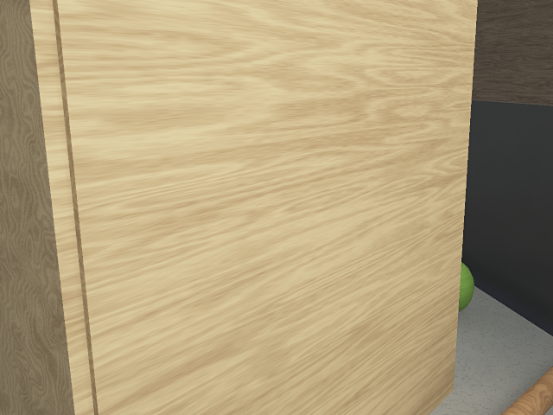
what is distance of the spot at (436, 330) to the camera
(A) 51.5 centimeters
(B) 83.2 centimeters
(A) 51.5 centimeters

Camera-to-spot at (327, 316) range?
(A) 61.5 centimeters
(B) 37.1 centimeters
(B) 37.1 centimeters

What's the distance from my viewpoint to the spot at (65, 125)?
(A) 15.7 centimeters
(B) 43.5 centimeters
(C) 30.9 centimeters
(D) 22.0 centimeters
(D) 22.0 centimeters

